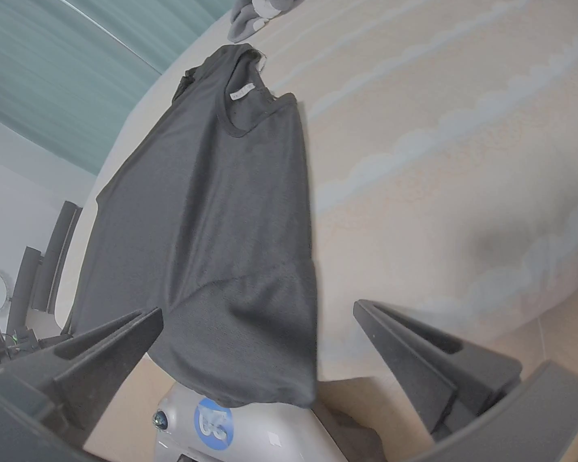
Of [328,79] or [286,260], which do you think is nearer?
[286,260]

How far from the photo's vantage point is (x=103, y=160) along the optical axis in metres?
1.688

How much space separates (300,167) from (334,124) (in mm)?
41

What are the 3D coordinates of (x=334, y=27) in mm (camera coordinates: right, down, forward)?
(64, -229, 177)

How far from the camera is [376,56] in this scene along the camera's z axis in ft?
0.439

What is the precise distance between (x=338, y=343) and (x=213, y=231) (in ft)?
0.386

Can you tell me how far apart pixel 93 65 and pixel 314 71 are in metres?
1.999

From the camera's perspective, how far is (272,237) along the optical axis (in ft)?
0.413

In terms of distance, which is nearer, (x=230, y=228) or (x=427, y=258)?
(x=427, y=258)

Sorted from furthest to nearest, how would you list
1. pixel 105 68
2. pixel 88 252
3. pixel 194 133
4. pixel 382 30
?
pixel 105 68
pixel 88 252
pixel 194 133
pixel 382 30

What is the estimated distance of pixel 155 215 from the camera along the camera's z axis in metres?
0.230

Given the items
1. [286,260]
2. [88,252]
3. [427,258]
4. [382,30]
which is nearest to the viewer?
[427,258]

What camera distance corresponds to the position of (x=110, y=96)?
1.149 m

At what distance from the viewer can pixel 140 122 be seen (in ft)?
1.908

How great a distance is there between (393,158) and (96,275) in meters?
0.471

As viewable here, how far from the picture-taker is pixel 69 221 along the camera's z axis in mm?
1429

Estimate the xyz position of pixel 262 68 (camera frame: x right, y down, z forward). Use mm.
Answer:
(-27, -209, 222)

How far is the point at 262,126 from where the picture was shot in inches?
6.58

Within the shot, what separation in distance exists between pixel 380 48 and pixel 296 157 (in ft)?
0.414

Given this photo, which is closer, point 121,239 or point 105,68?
point 121,239

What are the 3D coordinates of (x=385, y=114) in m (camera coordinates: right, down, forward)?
(0.063, -0.071, 0.117)

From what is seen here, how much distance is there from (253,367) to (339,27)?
1.040ft

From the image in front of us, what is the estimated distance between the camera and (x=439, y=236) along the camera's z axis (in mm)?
86
